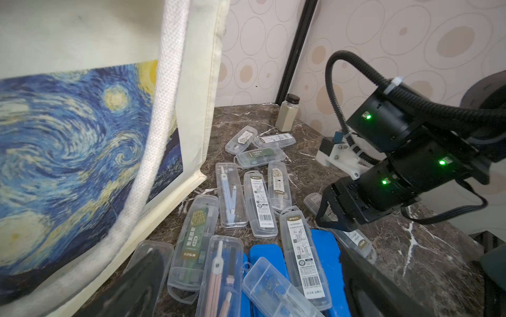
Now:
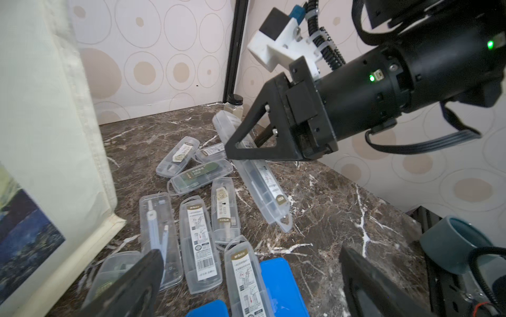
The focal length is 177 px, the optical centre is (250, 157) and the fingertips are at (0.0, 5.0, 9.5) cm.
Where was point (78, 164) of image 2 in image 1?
[197, 123]
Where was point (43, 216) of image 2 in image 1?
[180, 149]
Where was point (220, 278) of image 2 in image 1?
[276, 231]
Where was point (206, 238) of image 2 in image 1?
[265, 201]
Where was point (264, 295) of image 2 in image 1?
[313, 250]
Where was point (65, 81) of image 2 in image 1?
[210, 64]
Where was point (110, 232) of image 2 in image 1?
[197, 181]
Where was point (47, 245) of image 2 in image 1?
[177, 170]
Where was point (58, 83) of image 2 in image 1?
[207, 65]
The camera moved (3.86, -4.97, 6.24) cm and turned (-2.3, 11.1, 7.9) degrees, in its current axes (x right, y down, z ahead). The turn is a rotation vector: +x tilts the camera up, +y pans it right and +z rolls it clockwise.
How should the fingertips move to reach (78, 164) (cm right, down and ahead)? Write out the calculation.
In image 1: (197, 123)
Lens distortion: small
Corrected for the turn = (197, 123) rotated by (2.3, -11.1, -7.9) degrees = (151, 123)
Disparity in x = 151 - 78 = 73 px
Pixels from centre = 151 - 250 = -99 px
Depth = (focal length * move right - pixels from centre * move ahead) / disparity = (177 * 3.86 - (-99) * 6.24) / 73 = (683.22 - (-617.76)) / 73 = 1300.98 / 73 = 17.8 cm
Right of the camera = (x - centre x) * depth / focal length = (78 - 250) * 17.8 / 177 = -17.3 cm
Down from the camera = (y - centre y) * depth / focal length = (164 - 157) * 17.8 / 177 = 0.7 cm
Offset = (right, down, depth) - fingertips = (-17.3, 0.7, 17.8) - (0.0, 5.0, 9.5) = (-17.3, -4.3, 8.3) cm
Between the fingers? no
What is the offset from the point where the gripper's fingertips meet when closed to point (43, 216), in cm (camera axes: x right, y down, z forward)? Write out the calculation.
In image 1: (180, 149)
Lens distortion: small
Corrected for the turn = (180, 149) rotated by (2.3, -11.1, -7.9) degrees = (135, 154)
Disparity in x = 135 - 43 = 92 px
Pixels from centre = 135 - 250 = -115 px
Depth = (focal length * move right - pixels from centre * move ahead) / disparity = (177 * 3.86 - (-115) * 6.24) / 92 = (683.22 - (-717.6)) / 92 = 1400.82 / 92 = 15.2 cm
Right of the camera ~ -17.9 cm
Down from the camera ~ 4.7 cm
Offset = (right, down, depth) - fingertips = (-17.9, 4.7, 15.2) - (0.0, 5.0, 9.5) = (-17.9, -0.3, 5.7) cm
Between the fingers? no
